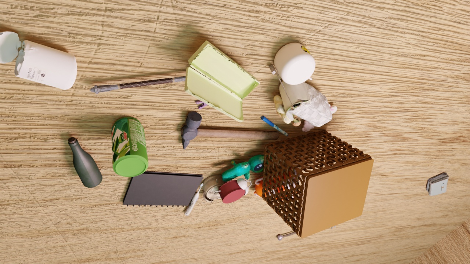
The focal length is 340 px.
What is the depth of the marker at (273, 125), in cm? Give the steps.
Opposite edges: (261, 116), (287, 135)
Physical size parallel to the image plane ≈ 10.4 cm
Size in the image = √((287 − 261)² + (135 − 116)²) = 32 px
Depth = focal length × physical size / size in the image = 340 × 10.4 / 32 = 110.5 cm
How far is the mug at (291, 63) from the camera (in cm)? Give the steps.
Opposite edges: (294, 42), (294, 85)
Physical size parallel to the image plane ≈ 11.1 cm
Size in the image = 85 − 42 = 43 px
Depth = focal length × physical size / size in the image = 340 × 11.1 / 43 = 87.8 cm
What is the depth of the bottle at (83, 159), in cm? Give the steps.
Opposite edges: (70, 137), (96, 186)
Physical size parallel to the image plane ≈ 14.9 cm
Size in the image = √((96 − 70)² + (186 − 137)²) = 55 px
Depth = focal length × physical size / size in the image = 340 × 14.9 / 55 = 92.1 cm
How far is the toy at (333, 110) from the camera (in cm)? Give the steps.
Opposite edges: (301, 130), (336, 106)
Physical size parallel to the image plane ≈ 13.4 cm
Size in the image = √((336 − 301)² + (130 − 106)²) = 42 px
Depth = focal length × physical size / size in the image = 340 × 13.4 / 42 = 108.5 cm
